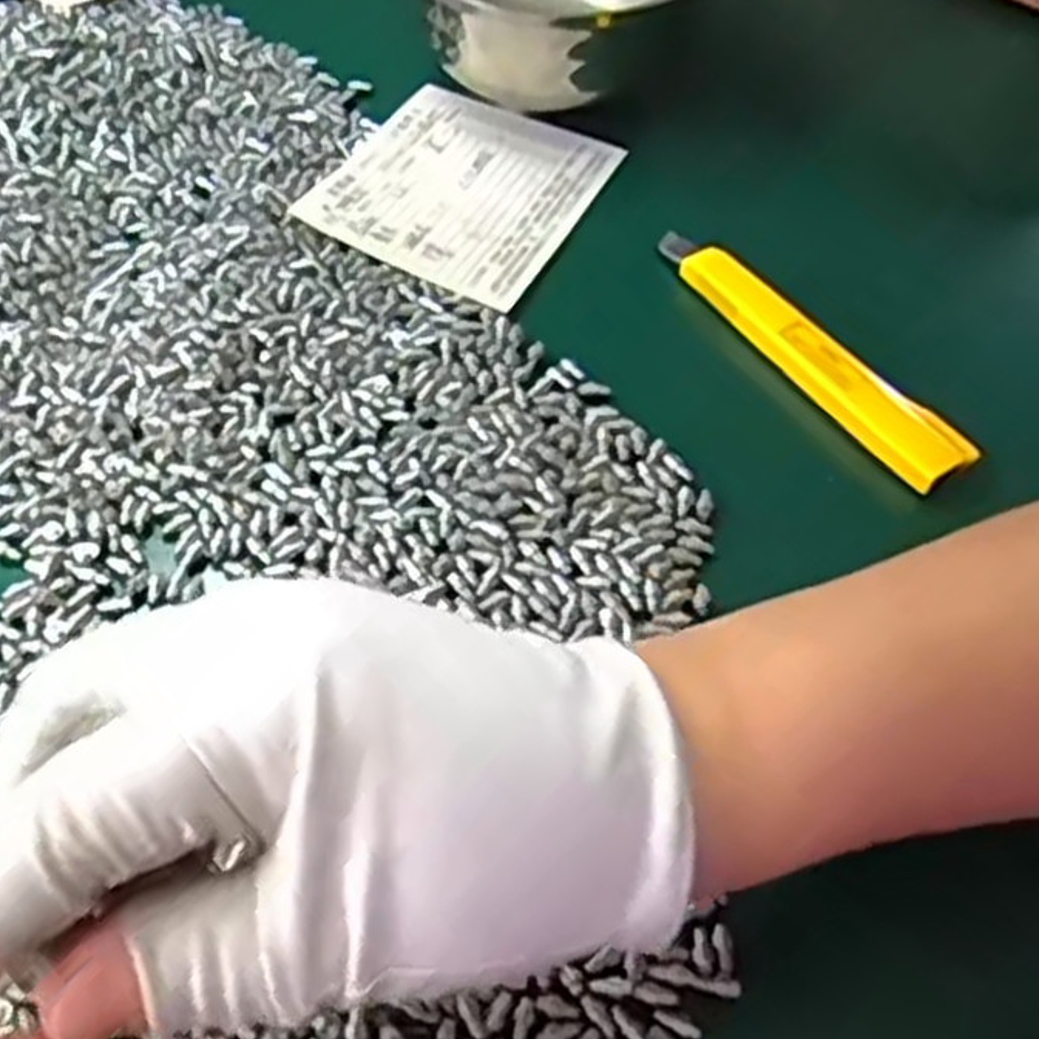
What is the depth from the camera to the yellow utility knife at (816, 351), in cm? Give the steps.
Opposite edges: (664, 235), (951, 473)
Real span across the view ≈ 12.1 cm
Span in the image = sqrt((951 - 664)^2 + (473 - 235)^2) = 373 px
Focal length ≈ 1180 px
Distance = focal length * real span / span in the image = 1180 * 12.1 / 373 = 38.3 cm
